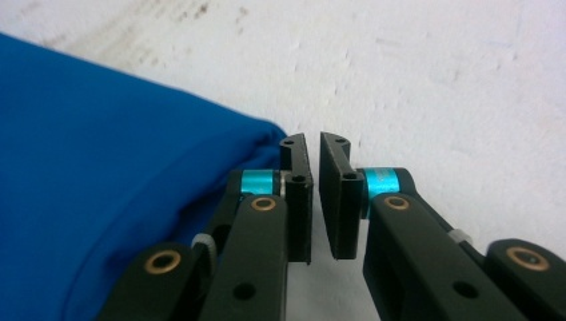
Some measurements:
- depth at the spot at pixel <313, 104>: 14 cm
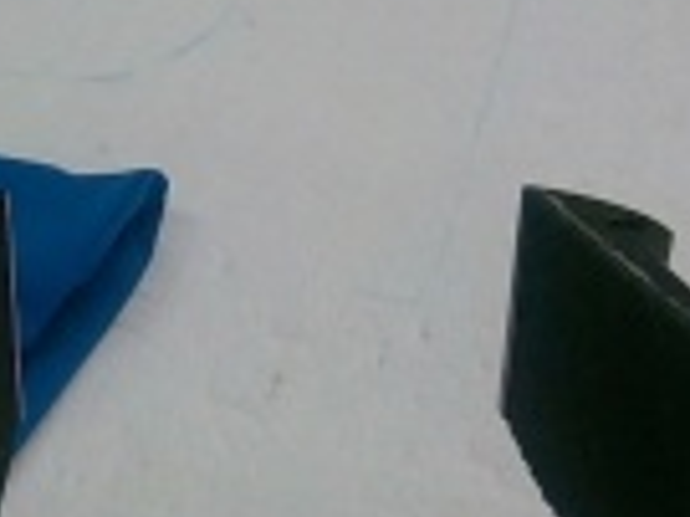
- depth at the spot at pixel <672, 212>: 24 cm
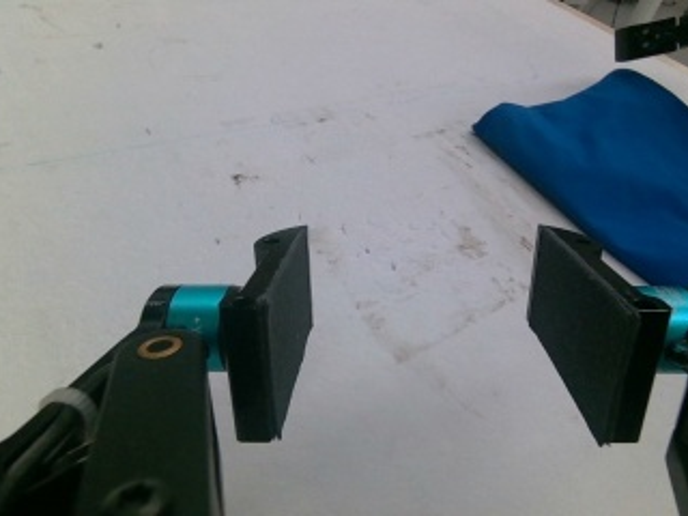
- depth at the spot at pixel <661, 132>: 32 cm
